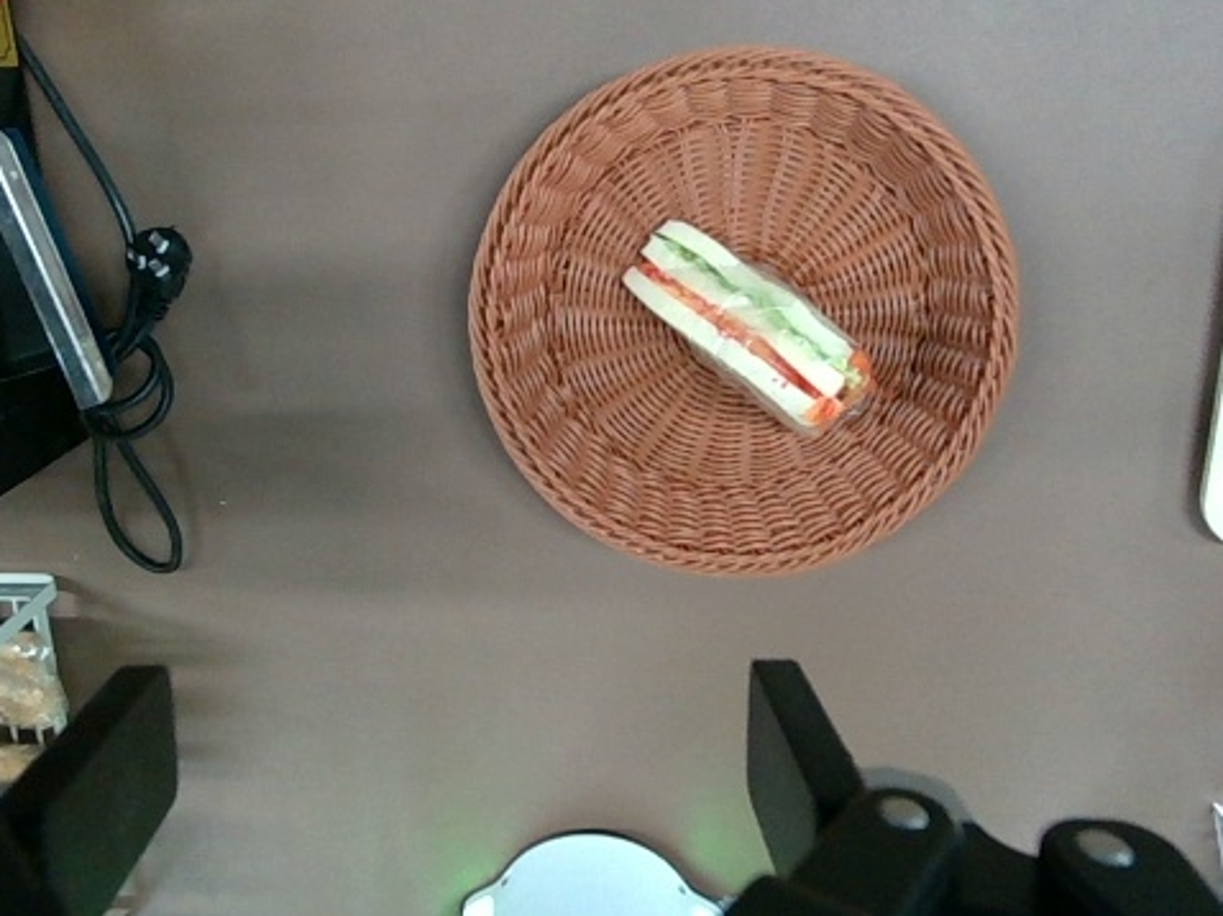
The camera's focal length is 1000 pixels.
If both were equally far from the lens, would the basket at (794, 157) block less of the view behind it than the triangular white-bread sandwich at (743, 318)? Return JSON. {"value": "no"}
If the basket at (794, 157) and the triangular white-bread sandwich at (743, 318) were moved into a crowded drawer, which would need the larger clear patch, the basket at (794, 157) or the triangular white-bread sandwich at (743, 318)? Return JSON. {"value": "the basket"}
